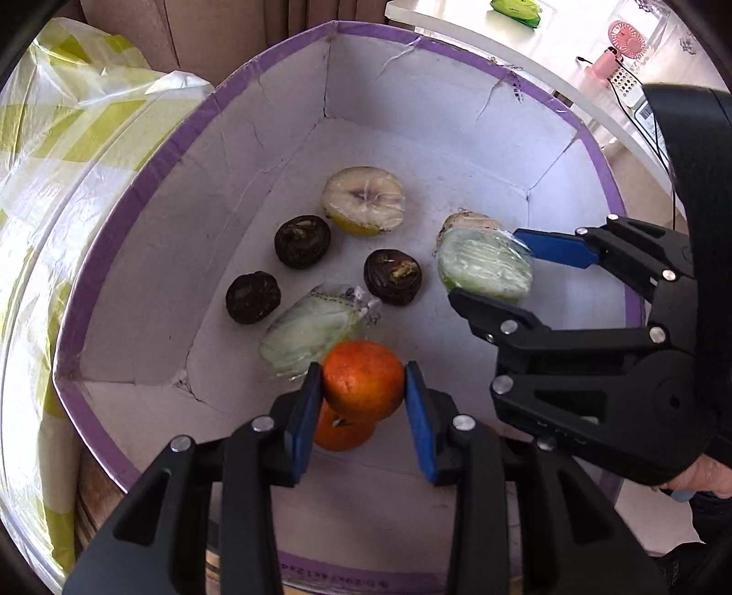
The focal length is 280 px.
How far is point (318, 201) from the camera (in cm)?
21.7
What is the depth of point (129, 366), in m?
0.102
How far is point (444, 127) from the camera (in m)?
0.232
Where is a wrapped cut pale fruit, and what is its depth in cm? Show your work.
Location: (364, 202)
Endpoints: (320, 201), (405, 201)
Span in the image = 405 - 320 = 85 px
Real span ~ 6.0 cm
Distance from the camera = focal length * real span / span in the image = 280 * 6.0 / 85 = 19.8 cm
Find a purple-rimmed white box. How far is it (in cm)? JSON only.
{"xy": [256, 115], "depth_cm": 14.4}
